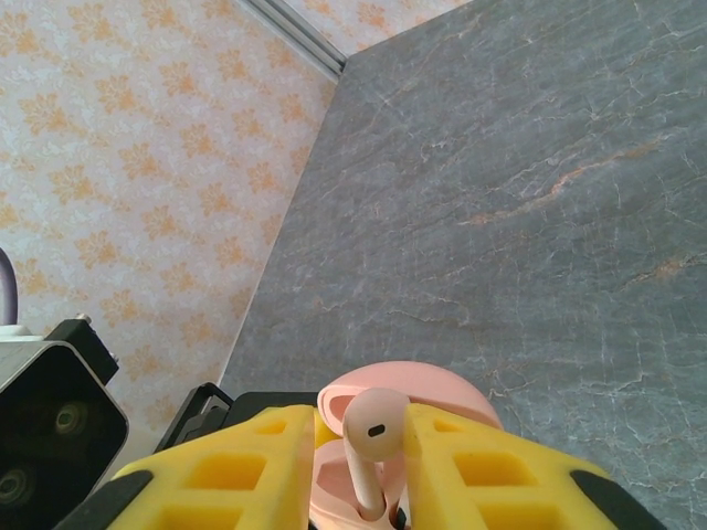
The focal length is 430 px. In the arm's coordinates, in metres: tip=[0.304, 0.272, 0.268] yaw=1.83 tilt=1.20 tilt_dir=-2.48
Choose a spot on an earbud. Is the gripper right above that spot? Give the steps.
Earbud: at (373, 416)
Going straight down, the gripper lands at: (359, 423)
Gap right in the image ≈ 0.003 m
Gap up in the image ≈ 0.001 m
Image right, in the arm's axes = (cos(yaw), sin(yaw)) = (cos(1.83), sin(1.83)) = (-0.256, 0.967)
Image up, in the arm's axes = (-sin(yaw), cos(yaw)) = (-0.967, -0.256)
Move = gap right × image right + gap up × image up = 0.003 × (-0.256, 0.967) + 0.001 × (-0.967, -0.256) = (-0.002, 0.003) m
Goal = tip + move = (0.304, 0.272) + (-0.002, 0.003) = (0.302, 0.275) m
Distance to move = √((-0.002)² + 0.003²) = 0.004 m
Lined up (within 0.02 m)? 0.004 < 0.02, so yes
